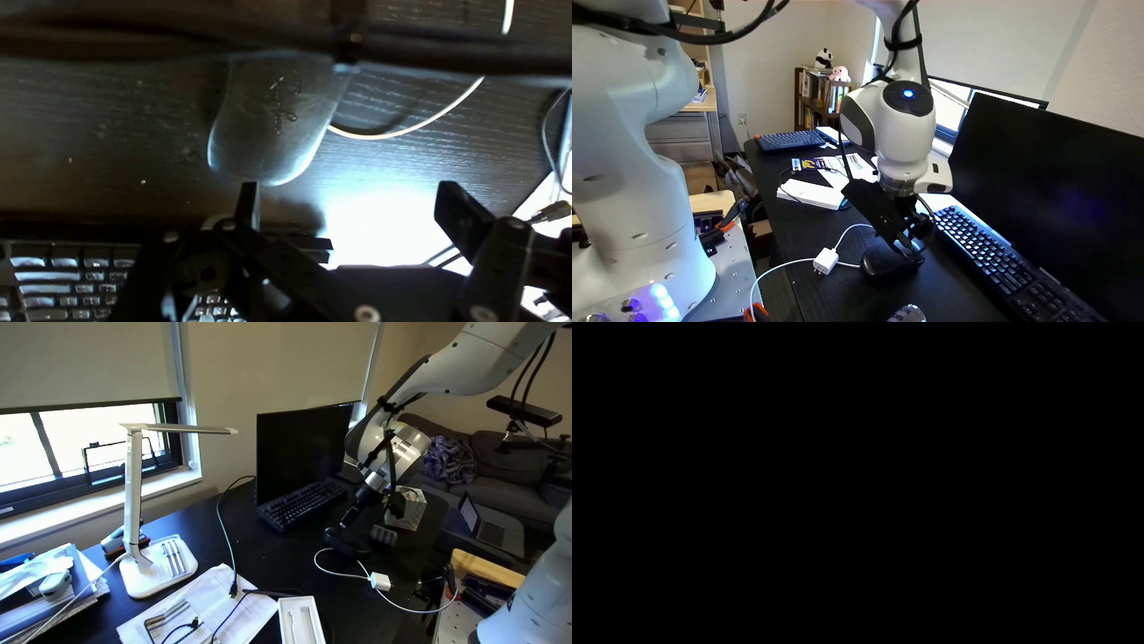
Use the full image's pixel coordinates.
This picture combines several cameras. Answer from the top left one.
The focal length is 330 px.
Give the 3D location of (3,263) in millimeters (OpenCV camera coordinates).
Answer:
(-240, 85, 277)

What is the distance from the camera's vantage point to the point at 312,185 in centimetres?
30.7

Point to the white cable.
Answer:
[384, 136]

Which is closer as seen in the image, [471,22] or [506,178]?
[471,22]

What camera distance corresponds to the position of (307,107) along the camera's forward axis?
0.21m

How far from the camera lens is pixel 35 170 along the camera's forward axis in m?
0.25

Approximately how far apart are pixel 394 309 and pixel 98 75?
21.1 cm

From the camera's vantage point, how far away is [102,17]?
0.18 meters

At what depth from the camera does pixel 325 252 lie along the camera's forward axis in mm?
346

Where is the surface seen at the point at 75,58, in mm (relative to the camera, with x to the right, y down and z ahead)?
(-127, -62, 196)

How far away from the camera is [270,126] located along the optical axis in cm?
21.5

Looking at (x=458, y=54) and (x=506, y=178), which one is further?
(x=506, y=178)

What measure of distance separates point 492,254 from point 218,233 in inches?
3.28

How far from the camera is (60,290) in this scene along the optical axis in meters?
0.30

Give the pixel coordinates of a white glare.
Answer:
(384, 223)

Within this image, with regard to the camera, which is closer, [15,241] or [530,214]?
[15,241]

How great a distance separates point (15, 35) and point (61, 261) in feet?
0.60

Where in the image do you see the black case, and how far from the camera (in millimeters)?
[273,121], 213 millimeters

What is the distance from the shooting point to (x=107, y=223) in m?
0.30

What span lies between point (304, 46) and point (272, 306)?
0.482 feet
